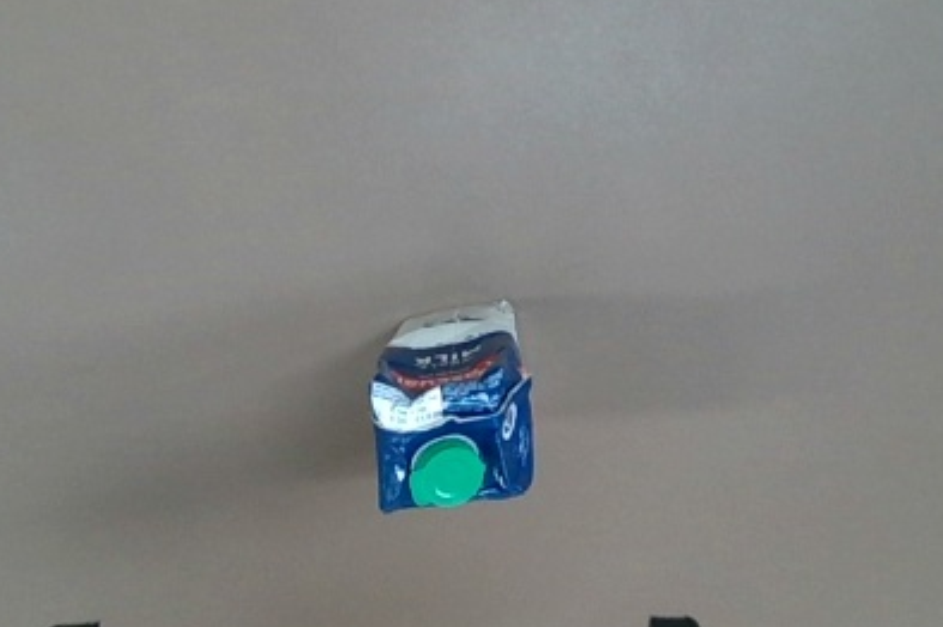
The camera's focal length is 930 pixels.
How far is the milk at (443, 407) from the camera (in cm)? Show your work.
Actual span ≈ 7.6 cm
Opposite edges: (372, 414), (530, 400)
Span in pixels = √((530 − 372)² + (414 − 400)²) = 159 px
Depth = focal length × actual span / span in pixels = 930 × 7.6 / 159 = 44.5 cm
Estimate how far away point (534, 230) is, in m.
0.60
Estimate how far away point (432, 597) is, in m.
0.64
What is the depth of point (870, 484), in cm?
61.7
